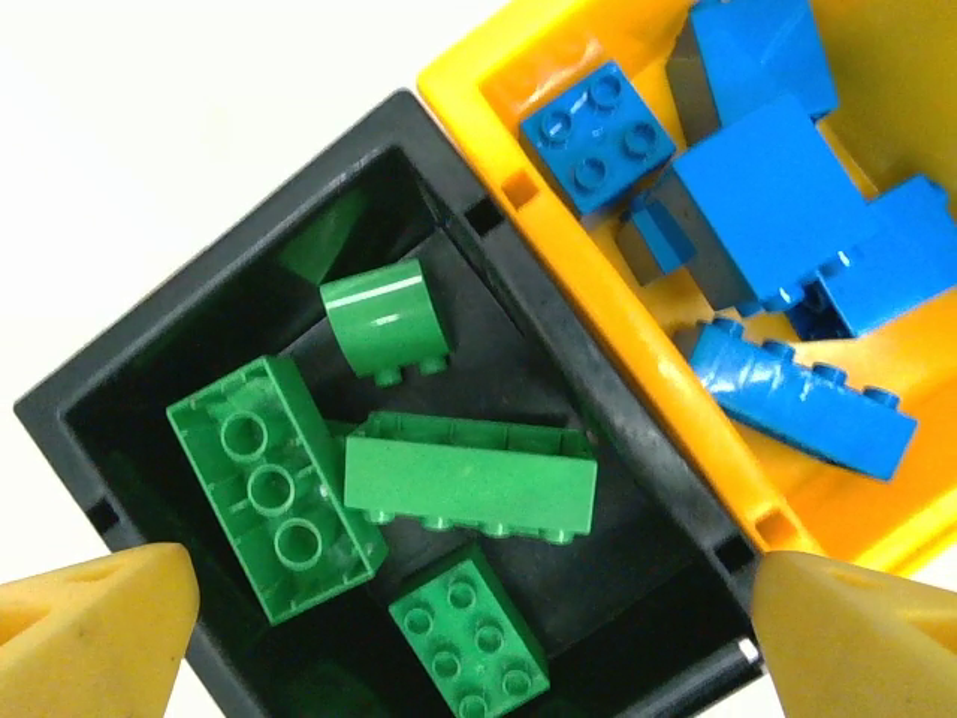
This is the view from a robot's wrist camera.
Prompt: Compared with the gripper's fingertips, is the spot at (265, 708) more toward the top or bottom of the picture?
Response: bottom

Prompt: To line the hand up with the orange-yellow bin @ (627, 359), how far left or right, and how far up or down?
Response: right 3.2 centimeters, then up 1.8 centimeters

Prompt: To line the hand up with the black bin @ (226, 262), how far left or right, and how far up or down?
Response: left 5.6 centimeters, then up 3.4 centimeters

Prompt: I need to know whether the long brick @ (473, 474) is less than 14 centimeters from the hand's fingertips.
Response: yes

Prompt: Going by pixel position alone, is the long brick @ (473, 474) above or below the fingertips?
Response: above

